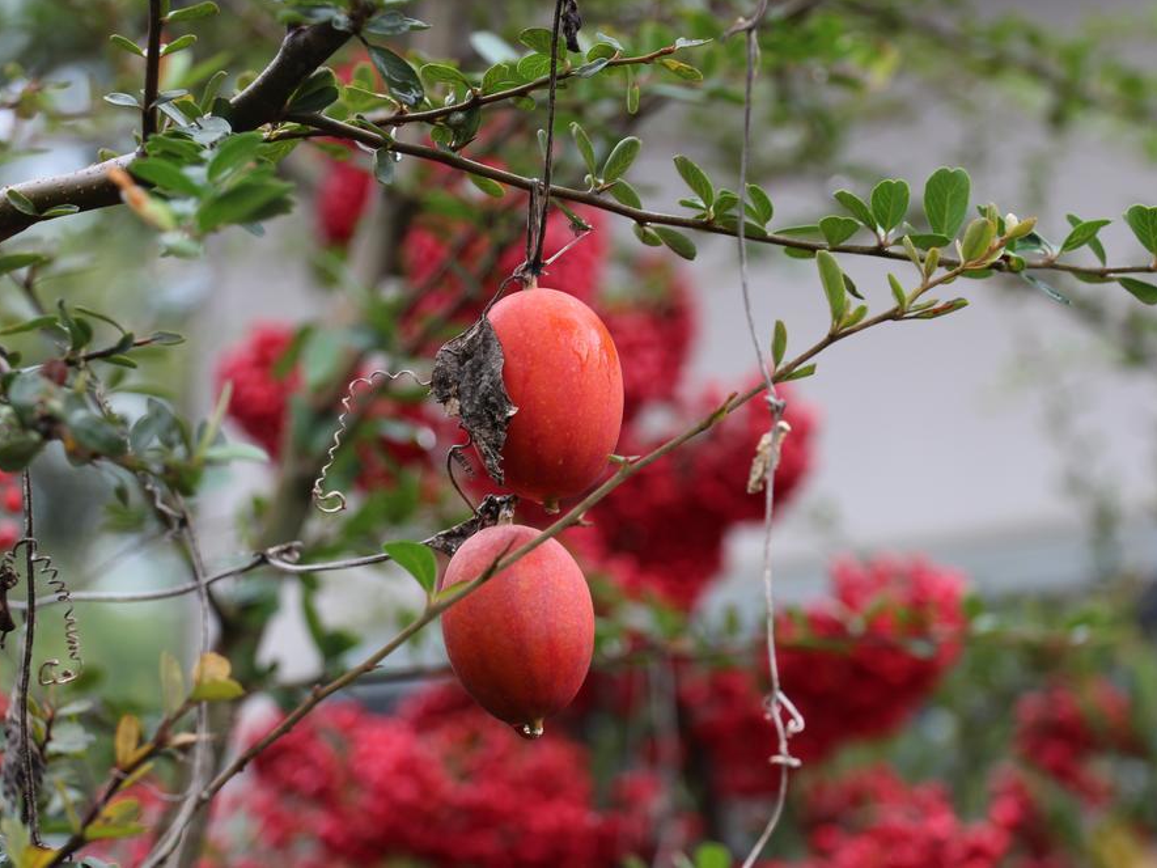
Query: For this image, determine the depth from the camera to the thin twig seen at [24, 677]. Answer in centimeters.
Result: Looking through the camera, the thin twig seen at [24, 677] is about 52.9cm away.
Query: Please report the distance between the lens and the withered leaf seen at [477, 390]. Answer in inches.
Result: The withered leaf seen at [477, 390] is at a depth of 20.3in.
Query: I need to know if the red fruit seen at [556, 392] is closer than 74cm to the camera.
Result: Yes.
